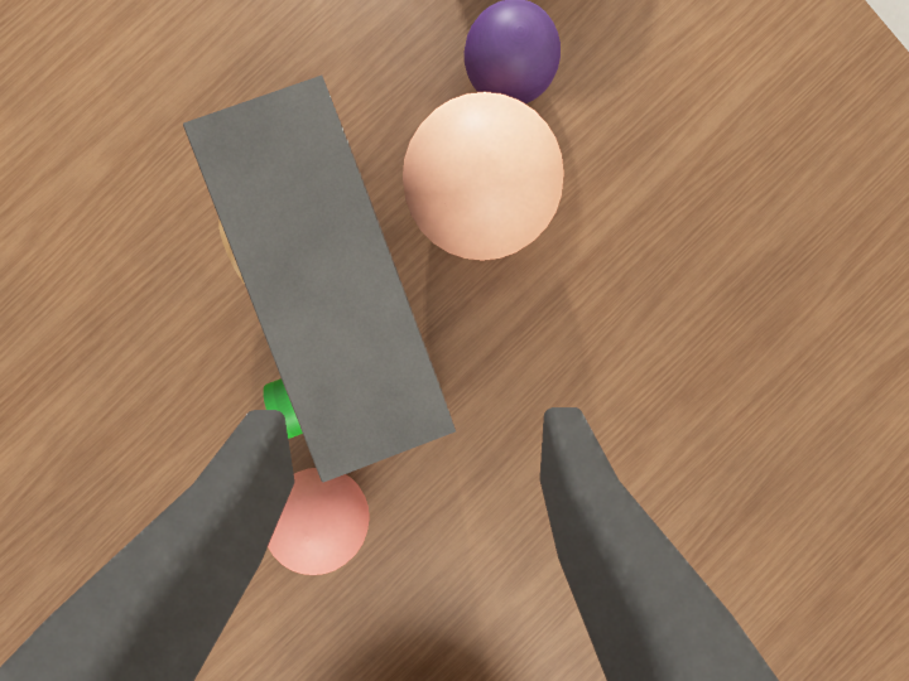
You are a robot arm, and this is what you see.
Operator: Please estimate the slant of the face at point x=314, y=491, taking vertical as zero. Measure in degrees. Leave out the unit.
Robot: 40
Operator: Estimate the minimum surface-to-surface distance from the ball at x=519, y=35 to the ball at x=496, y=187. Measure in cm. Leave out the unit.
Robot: 0.7
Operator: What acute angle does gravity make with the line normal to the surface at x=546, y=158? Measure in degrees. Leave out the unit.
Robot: 40
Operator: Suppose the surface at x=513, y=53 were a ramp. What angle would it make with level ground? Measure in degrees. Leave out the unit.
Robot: 25
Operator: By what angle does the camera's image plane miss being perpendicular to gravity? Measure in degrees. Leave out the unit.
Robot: 4
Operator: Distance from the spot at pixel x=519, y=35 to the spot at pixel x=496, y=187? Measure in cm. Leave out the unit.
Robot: 7.1
